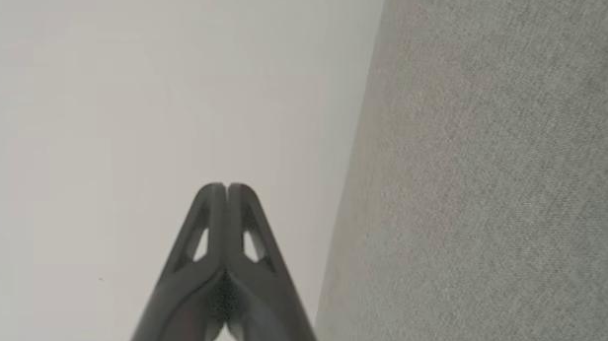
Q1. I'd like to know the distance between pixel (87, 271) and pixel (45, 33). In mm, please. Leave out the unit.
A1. 343

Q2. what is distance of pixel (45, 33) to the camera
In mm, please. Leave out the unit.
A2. 485

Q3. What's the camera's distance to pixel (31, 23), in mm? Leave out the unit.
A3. 476

